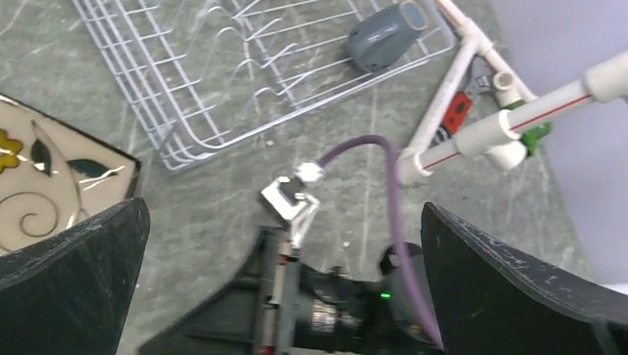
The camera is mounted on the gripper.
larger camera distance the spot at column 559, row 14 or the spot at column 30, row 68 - The spot at column 559, row 14
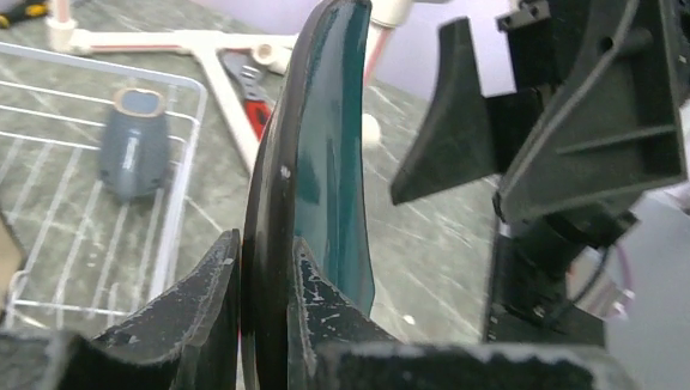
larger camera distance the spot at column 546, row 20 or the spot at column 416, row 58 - The spot at column 416, row 58
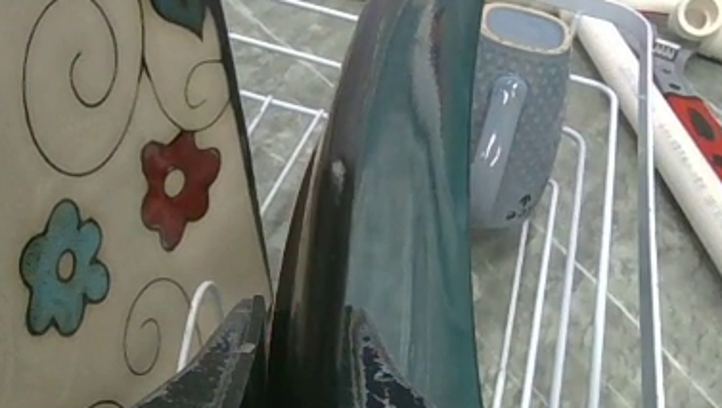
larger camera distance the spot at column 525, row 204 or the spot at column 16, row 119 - The spot at column 525, row 204
